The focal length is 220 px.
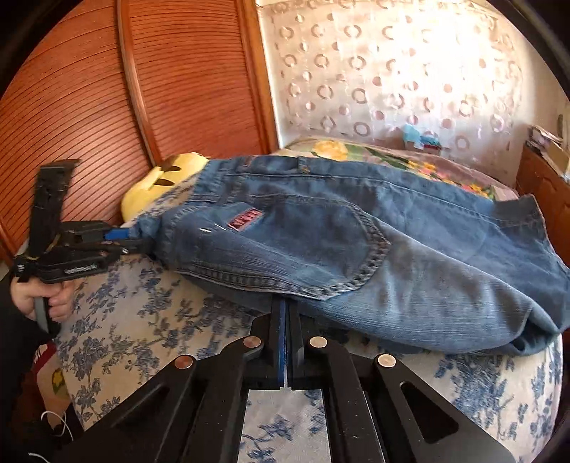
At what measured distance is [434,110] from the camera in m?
1.177

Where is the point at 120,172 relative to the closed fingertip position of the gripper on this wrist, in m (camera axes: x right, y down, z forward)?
(-0.573, -0.290, 0.460)

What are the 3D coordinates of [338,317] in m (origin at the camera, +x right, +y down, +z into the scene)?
(0.032, 0.042, 0.118)

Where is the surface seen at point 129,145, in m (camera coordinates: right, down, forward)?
(-0.547, -0.353, 0.584)

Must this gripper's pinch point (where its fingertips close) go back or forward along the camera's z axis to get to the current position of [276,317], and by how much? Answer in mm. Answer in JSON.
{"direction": "back", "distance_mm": 32}

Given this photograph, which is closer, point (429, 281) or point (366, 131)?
point (429, 281)

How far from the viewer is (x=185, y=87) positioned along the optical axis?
0.670 meters

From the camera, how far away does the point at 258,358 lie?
0.074 meters

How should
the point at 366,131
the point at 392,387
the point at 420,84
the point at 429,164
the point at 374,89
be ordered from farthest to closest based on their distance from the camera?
the point at 366,131, the point at 374,89, the point at 420,84, the point at 429,164, the point at 392,387

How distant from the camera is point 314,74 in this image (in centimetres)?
147.2

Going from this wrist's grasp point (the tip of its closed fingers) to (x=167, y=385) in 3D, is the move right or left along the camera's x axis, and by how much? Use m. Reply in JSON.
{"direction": "left", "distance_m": 0.038}

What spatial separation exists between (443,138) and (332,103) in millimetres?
988

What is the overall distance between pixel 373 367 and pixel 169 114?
943mm

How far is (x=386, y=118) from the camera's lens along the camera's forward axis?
1447mm

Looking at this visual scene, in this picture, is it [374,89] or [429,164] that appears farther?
[374,89]

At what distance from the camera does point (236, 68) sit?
83.6 cm

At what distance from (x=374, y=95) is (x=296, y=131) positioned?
85.1cm

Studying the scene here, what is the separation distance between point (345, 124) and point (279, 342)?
2.006m

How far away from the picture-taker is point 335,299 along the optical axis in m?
0.124

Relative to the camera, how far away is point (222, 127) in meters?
0.915

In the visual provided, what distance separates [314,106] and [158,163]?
1561 mm

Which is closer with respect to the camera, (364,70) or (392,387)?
(392,387)

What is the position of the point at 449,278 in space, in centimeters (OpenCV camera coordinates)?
(12.4, 2.5, 12.8)

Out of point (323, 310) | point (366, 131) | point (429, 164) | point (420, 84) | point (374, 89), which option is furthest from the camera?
point (366, 131)

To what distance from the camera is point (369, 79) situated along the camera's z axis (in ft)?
4.247

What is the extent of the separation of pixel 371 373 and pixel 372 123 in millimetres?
1961

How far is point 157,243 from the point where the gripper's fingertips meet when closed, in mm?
163
